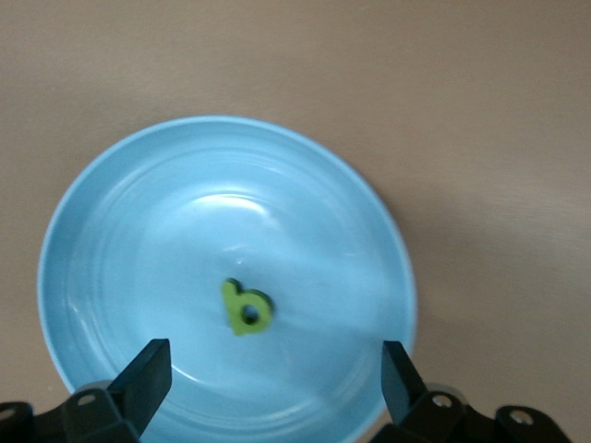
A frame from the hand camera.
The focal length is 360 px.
**Where in the image can you see the can?**
Not in view

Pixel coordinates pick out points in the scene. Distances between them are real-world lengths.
**Between the spot at pixel (x=253, y=46) and the spot at pixel (x=30, y=353), what's the distance?**
Approximately 9.2 inches

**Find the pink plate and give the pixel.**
No pink plate in this image

**Does the spot at pixel (x=31, y=329) lie farther from the camera than the spot at pixel (x=101, y=211)?**
Yes

**Give the pixel coordinates of the blue plate.**
(x=305, y=212)

